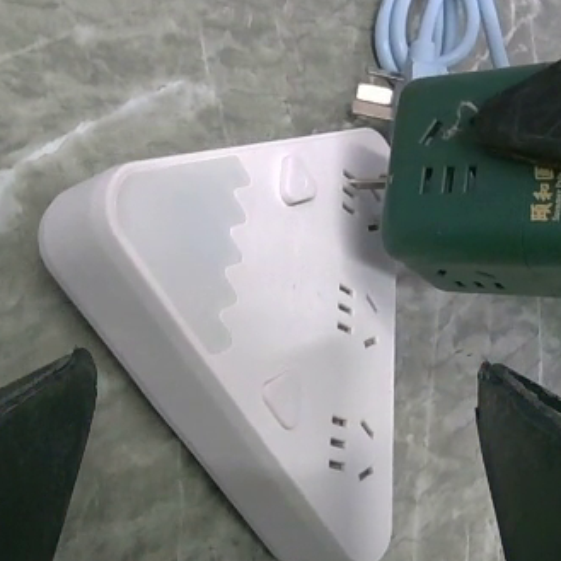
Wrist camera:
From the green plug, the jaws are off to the left as seen in the photo.
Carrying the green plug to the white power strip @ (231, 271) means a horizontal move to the left in the frame.
